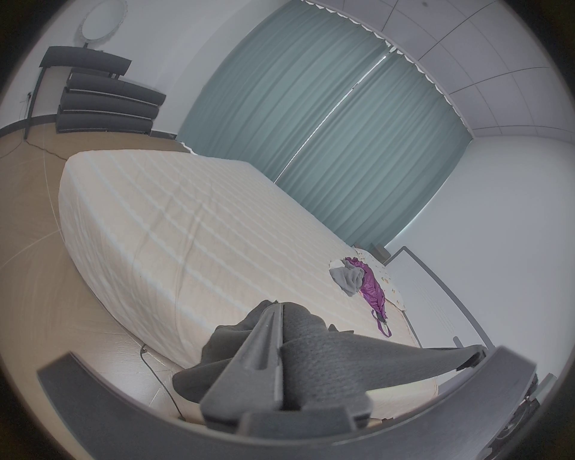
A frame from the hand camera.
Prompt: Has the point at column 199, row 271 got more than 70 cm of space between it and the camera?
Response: no

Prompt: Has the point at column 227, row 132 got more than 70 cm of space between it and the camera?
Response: yes

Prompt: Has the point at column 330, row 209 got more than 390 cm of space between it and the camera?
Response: no

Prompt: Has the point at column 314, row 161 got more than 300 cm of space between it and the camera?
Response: no

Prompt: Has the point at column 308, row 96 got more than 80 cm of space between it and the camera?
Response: yes

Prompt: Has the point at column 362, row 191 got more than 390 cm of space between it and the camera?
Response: no

